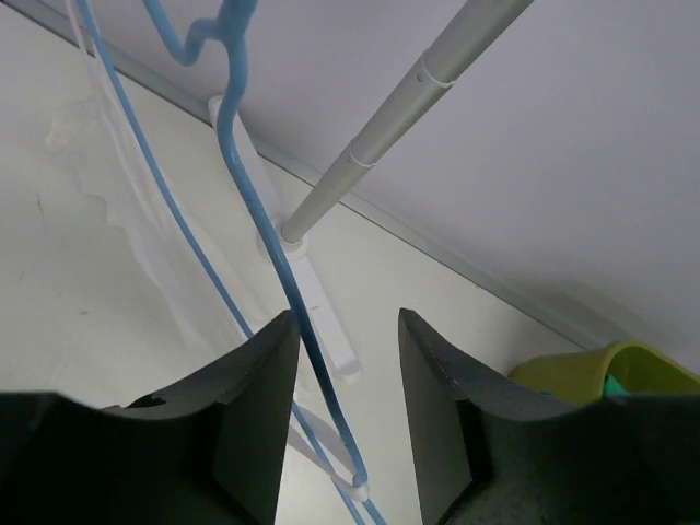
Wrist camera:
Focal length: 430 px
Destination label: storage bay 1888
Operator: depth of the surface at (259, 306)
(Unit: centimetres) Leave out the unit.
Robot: 50.1
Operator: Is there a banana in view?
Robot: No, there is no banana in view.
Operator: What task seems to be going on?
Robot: Handling a clothes hanger
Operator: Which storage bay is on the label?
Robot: The label says storage bay 1888.
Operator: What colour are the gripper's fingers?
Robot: The gripper's fingers are black.
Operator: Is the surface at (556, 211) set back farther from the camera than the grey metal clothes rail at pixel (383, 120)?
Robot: yes
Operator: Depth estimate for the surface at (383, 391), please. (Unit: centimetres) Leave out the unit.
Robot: 54.2
